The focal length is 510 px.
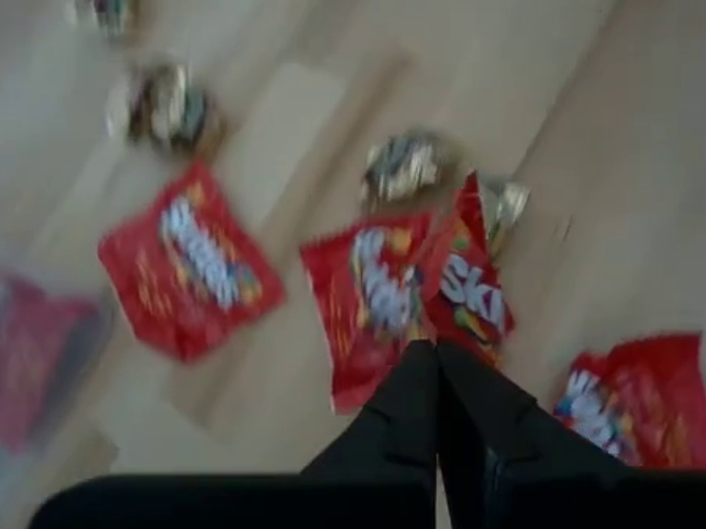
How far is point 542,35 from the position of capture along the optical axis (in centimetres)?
23.6

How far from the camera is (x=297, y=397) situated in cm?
22.1

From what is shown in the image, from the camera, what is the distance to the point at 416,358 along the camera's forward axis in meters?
0.09

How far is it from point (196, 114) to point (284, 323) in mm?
112

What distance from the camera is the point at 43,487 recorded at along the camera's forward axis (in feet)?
0.79

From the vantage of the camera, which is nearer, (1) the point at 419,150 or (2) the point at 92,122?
(1) the point at 419,150

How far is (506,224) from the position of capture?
207 mm

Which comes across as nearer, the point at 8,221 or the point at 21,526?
the point at 21,526

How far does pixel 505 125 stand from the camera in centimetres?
23.0

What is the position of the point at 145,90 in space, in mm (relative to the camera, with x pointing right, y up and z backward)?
(-103, 86, -259)

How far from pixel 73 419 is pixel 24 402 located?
23mm

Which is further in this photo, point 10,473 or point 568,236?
point 10,473

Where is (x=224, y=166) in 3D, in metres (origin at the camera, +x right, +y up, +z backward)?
(-0.064, 0.050, -0.262)

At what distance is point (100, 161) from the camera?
0.28 metres

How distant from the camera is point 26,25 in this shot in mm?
325

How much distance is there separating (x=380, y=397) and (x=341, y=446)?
0.58 inches

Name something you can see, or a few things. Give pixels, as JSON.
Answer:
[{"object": "flat red packet", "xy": [465, 296]}]

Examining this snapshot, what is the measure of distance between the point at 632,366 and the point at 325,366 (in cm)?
12.2
